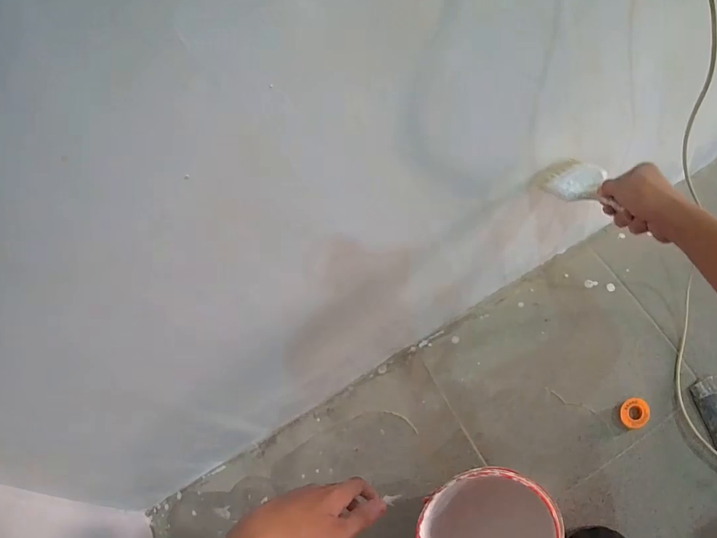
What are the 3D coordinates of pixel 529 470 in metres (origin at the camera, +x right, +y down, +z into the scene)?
(0.266, 0.324, 0.556)

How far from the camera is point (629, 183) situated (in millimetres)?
353

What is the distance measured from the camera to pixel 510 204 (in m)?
0.552

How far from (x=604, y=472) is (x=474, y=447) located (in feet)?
0.735

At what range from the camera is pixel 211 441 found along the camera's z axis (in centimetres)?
71.8

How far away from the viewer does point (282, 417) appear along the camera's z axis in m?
0.760

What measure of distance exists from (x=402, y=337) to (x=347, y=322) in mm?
146

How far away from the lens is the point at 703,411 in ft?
1.499

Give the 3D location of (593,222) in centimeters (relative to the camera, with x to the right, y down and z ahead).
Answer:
(44.2, -10.1, 68.9)

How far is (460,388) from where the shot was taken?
0.673 m

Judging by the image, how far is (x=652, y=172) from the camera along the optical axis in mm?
347

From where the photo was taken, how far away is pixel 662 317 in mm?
580

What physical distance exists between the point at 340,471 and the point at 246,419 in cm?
20.2

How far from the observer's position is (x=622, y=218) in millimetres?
386

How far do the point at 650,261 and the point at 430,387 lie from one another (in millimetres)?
492

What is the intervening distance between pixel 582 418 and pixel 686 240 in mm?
392

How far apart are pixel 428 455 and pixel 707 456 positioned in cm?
48.7

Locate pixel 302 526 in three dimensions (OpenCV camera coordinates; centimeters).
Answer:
(-5.9, 21.1, 29.4)
